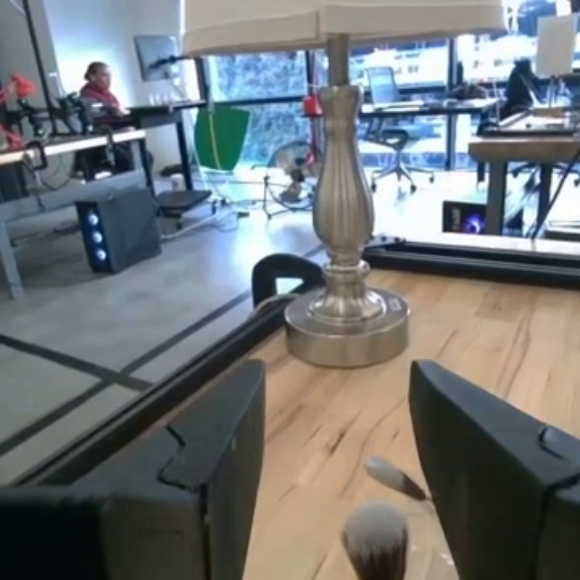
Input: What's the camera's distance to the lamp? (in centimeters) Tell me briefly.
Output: It's about 49.7 centimetres away.
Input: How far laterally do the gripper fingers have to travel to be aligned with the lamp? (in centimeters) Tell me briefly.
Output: Something like 4.1 centimetres right.
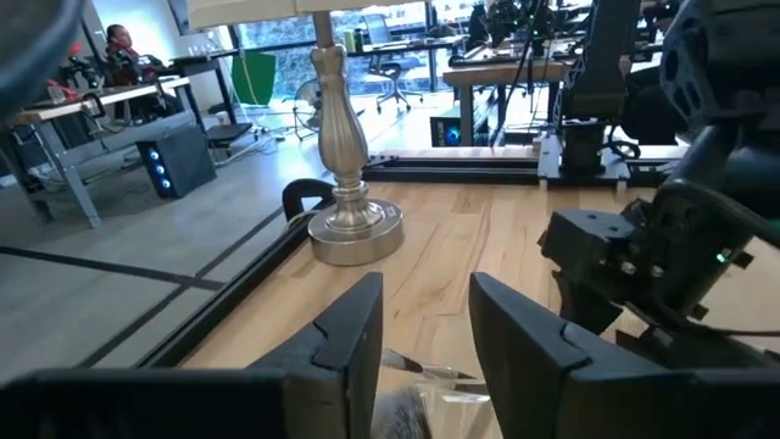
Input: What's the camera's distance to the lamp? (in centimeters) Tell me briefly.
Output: It's about 48.9 centimetres away.
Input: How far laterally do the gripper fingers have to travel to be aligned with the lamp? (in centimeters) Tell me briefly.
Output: Something like 5.6 centimetres left.
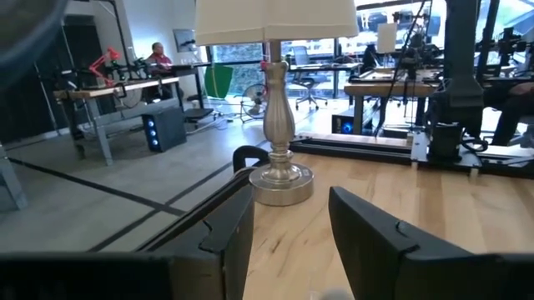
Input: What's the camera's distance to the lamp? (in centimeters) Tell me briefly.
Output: It's about 33.5 centimetres away.
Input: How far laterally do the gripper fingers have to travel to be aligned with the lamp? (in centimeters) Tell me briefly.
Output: Something like 5.3 centimetres left.
